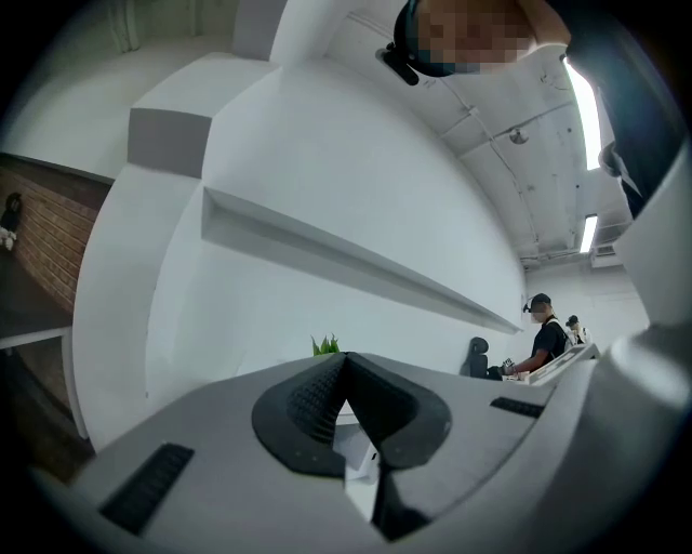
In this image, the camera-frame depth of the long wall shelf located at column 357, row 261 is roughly 813 mm.
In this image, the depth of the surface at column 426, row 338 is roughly 986 mm.
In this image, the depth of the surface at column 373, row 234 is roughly 683 mm.
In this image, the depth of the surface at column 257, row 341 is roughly 574 mm.
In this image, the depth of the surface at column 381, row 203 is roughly 728 mm.
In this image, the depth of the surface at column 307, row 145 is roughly 586 mm.
